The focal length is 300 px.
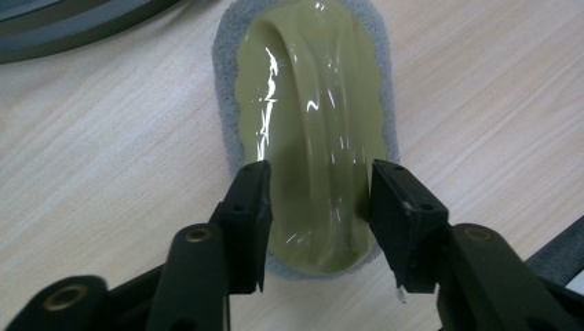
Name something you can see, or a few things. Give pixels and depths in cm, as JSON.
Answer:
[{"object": "sponge", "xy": [310, 130], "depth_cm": 9.8}]

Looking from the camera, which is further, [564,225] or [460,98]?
[564,225]

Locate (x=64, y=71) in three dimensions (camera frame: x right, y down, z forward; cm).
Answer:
(-10.4, -4.3, 13.5)

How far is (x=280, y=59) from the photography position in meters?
0.10

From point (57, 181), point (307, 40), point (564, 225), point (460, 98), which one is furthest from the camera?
point (564, 225)

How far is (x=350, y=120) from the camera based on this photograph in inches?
4.09

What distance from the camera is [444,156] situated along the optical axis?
16.9 centimetres

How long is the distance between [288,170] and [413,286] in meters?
0.06

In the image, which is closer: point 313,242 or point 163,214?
point 313,242

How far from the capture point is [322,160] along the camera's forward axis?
10.0 cm

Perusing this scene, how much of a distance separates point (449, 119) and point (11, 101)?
0.711 ft

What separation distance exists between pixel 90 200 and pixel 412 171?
0.556ft

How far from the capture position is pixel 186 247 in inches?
2.57

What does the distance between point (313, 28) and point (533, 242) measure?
0.639ft

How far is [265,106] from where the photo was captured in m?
0.11

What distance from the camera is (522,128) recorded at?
0.17 metres

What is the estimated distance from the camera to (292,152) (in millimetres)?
108

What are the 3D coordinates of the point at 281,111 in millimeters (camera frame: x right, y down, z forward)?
(-4, -20, 108)
